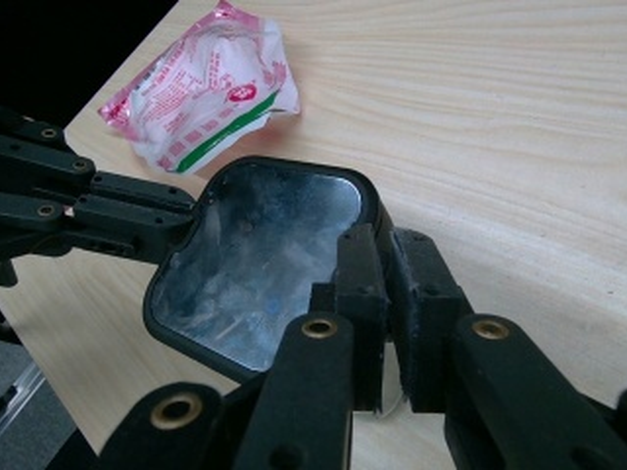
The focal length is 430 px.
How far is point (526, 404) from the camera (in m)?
0.053
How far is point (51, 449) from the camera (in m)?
1.066
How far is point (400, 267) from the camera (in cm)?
8.8
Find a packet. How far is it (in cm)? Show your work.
Position in the image: (204, 94)
Endpoints: (143, 158), (281, 36)
Apparent span = sqrt((281 - 143)**2 + (158 - 36)**2) = 184 px
Actual span ~ 13.8 cm
Distance from the camera = focal length * actual span / apparent span = 430 * 13.8 / 184 = 32.2 cm
